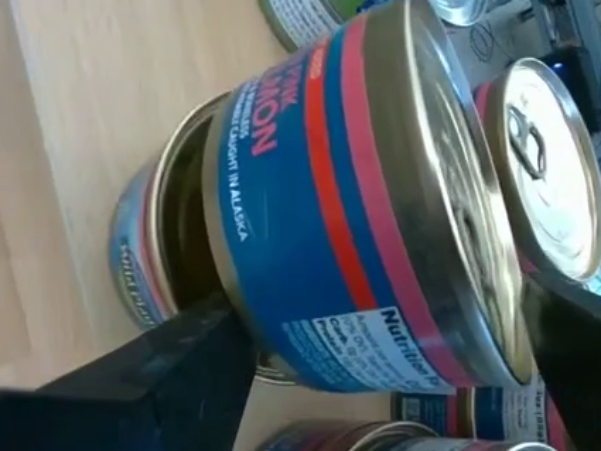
Compute the norm of the vector from the blue-and-red salmon can at (359, 209) to the spot at (419, 167). I need it in centimetres.
=> 1 centimeter
Compute the norm of the vector from the spot at (424, 364) to the spot at (41, 328). I need it in centimetres.
=> 24 centimeters
Compute the norm of the vector from the spot at (378, 321) to the spot at (546, 356). I need it in centimetres.
=> 4 centimeters
Compute the norm of the vector from the spot at (228, 427) to the spot at (515, 154). I need it in centimetres.
=> 12 centimeters
What's the distance from my viewpoint to the spot at (424, 364)? I need it in centimetres.
=> 8 centimeters
Quick one: depth of the blue-and-red salmon can at (359, 209)? I need it in centimetres.
=> 7 centimeters
Estimate the camera's range to the spot at (378, 321). I need it in centimetres.
=> 8 centimeters
Which one is less deep in the scene, the spot at (419, 167) or the spot at (41, 328)?
=> the spot at (419, 167)
